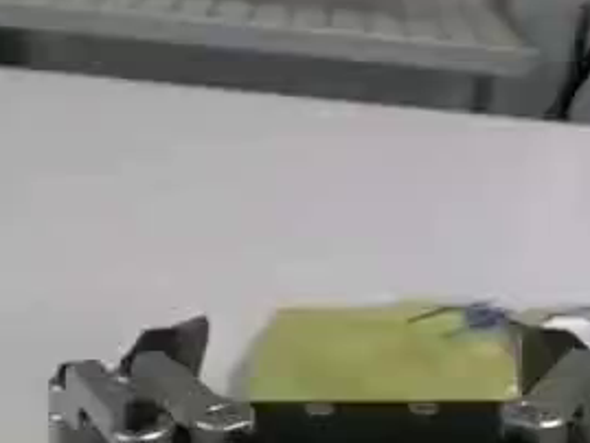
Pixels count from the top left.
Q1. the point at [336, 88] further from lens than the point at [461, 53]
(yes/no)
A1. yes

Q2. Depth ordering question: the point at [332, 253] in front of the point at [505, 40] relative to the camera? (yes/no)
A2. yes

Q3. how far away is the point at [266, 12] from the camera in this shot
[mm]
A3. approximately 1099 mm

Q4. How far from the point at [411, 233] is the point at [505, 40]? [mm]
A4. approximately 735 mm

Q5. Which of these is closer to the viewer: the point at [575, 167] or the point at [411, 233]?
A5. the point at [411, 233]

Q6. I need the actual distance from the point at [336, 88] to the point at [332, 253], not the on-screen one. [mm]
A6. approximately 1054 mm

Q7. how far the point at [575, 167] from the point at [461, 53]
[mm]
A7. approximately 517 mm

